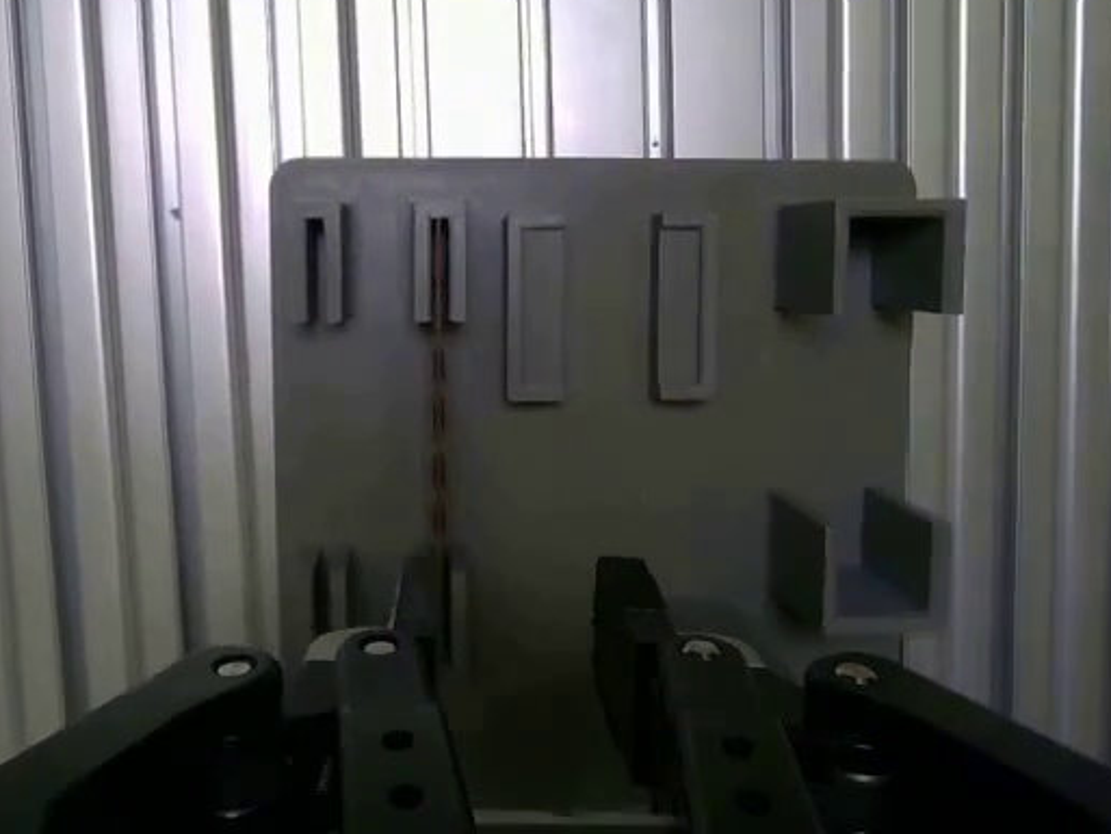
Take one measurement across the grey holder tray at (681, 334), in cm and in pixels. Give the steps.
True span: about 20.3 cm
Edges: (278, 484), (902, 484)
Apparent span = 902 - 278 = 624 px
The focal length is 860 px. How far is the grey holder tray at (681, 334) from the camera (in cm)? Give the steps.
Depth = focal length * true span / apparent span = 860 * 20.3 / 624 = 28.0 cm
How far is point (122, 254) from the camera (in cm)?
27.0
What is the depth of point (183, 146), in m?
0.268
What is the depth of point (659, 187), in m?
0.267
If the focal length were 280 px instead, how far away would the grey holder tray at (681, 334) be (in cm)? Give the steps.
Depth = focal length * true span / apparent span = 280 * 20.3 / 624 = 9.1 cm
